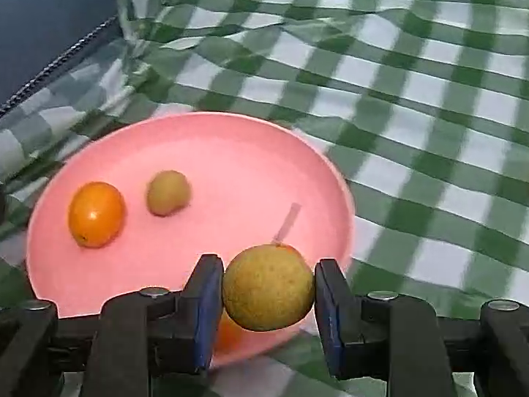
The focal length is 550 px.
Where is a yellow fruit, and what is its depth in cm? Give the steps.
Pixel: (269, 287)
Opposite edges: (263, 244), (272, 330)
Apparent size = √((272 − 263)² + (330 − 244)²) = 86 px
Real size ≈ 2.2 cm
Depth = focal length × real size / apparent size = 550 × 2.2 / 86 = 14.1 cm
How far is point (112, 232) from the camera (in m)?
0.321
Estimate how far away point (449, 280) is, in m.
0.299
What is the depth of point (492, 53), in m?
0.462
